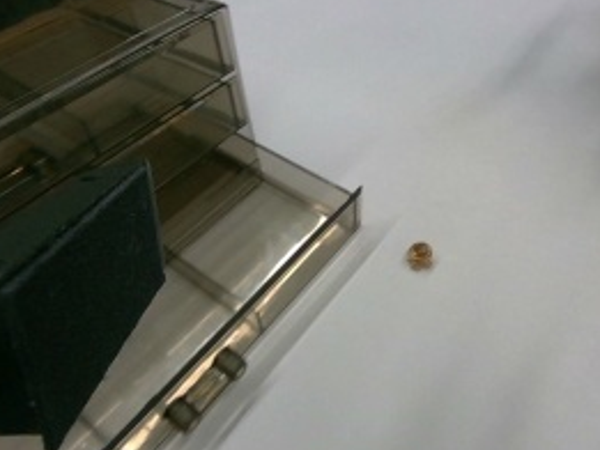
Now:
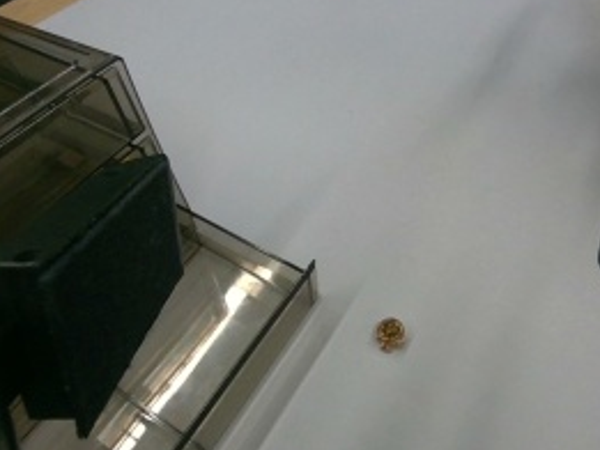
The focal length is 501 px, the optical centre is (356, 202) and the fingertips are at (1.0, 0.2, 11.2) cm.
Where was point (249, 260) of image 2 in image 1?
[304, 189]
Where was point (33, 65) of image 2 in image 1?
[147, 14]
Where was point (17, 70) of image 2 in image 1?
[128, 20]
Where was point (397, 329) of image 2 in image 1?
[426, 251]
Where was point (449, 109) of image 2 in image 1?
[481, 92]
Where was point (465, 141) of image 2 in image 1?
[494, 118]
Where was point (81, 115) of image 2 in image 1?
[176, 55]
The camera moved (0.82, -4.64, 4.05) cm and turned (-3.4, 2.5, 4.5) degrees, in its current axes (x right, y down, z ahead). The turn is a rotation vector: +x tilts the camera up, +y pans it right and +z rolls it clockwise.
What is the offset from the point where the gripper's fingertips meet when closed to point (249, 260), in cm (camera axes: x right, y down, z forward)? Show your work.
Match in image 1: (304, 189)
Lens distortion: small
With the camera's turn undone = (304, 189) rotated by (3.4, -2.5, -4.5) degrees = (280, 164)
Shift in y = 164 - 260 = -96 px
Pixels from centre = 164 - 202 = -38 px
Depth = (focal length * move down - pixels from centre * move ahead) / shift = (501 * (-4.64) - (-38) * 4.05) / (-96) = (-2324.64 - (-153.9)) / (-96) = -2170.74 / (-96) = 22.6 cm
Right of the camera = (x - centre x) * depth / focal length = (249 - 356) * 22.6 / 501 = -4.8 cm
Down from the camera = (y - centre y) * depth / focal length = (260 - 202) * 22.6 / 501 = 2.6 cm
From the fingertips = (right, down, depth) - fingertips = (-4.8, 2.6, 22.6) - (1.0, 0.2, 11.2) = (-5.8, 2.4, 11.4) cm
Between the fingers? no
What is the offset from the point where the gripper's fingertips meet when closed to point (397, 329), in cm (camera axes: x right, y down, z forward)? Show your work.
Match in image 1: (426, 251)
Lens distortion: small
With the camera's turn undone = (426, 251) rotated by (3.4, -2.5, -4.5) degrees = (406, 216)
Shift in y = 216 - 329 = -113 px
Pixels from centre = 216 - 202 = 14 px
Depth = (focal length * move down - pixels from centre * move ahead) / shift = (501 * (-4.64) - 14 * 4.05) / (-113) = (-2324.64 - 56.7) / (-113) = -2381.34 / (-113) = 21.1 cm
Right of the camera = (x - centre x) * depth / focal length = (397 - 356) * 21.1 / 501 = 1.7 cm
Down from the camera = (y - centre y) * depth / focal length = (329 - 202) * 21.1 / 501 = 5.3 cm
From the fingertips = (right, down, depth) - fingertips = (1.7, 5.3, 21.1) - (1.0, 0.2, 11.2) = (0.7, 5.1, 9.9) cm
Between the fingers? no
